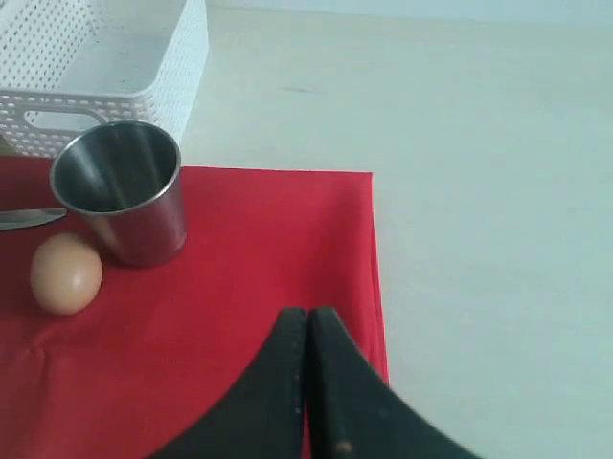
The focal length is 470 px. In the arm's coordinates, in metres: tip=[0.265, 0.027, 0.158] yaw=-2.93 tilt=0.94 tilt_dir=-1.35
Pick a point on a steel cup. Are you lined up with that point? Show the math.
Steel cup: at (124, 190)
Going straight down, the gripper lands at: (300, 441)
Error right in the image ≈ -0.132 m
Error up in the image ≈ 0.164 m
Image right, in the arm's axes = (cos(yaw), sin(yaw)) = (cos(-2.93), sin(-2.93)) = (-0.978, -0.210)
Image up, in the arm's axes = (-sin(yaw), cos(yaw)) = (0.210, -0.978)
Move = error right * image right + error up * image up = -0.132 * (-0.978, -0.210) + 0.164 * (0.210, -0.978) = (0.164, -0.133) m
New position = tip + move = (0.265, 0.027) + (0.164, -0.133) = (0.429, -0.106) m
Length of the move = sqrt(0.164^2 + (-0.133)^2) = 0.211 m
Lined up (within 0.02 m)? 0.211 >= 0.02, so no
